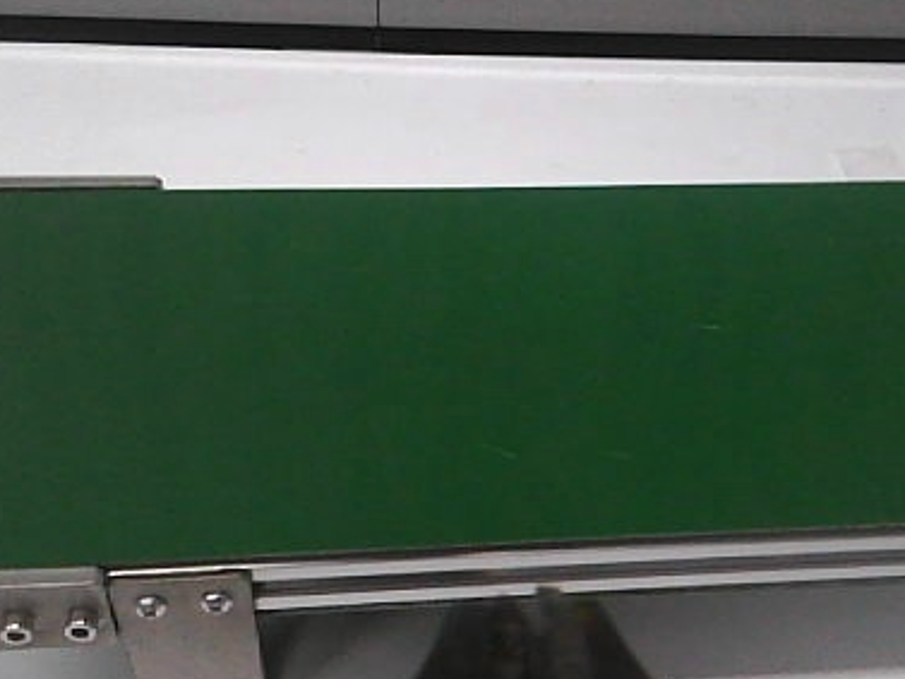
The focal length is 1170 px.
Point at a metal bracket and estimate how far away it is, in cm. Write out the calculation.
Pixel: (188, 629)
Edges: (128, 654), (259, 635)
Size in pixels = sqrt((259 - 128)^2 + (654 - 635)^2) = 132 px
True size ≈ 3.4 cm
Distance = focal length * true size / size in pixels = 1170 * 3.4 / 132 = 30.1 cm
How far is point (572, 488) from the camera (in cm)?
31.3
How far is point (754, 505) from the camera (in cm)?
31.3
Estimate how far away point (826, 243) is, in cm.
39.2
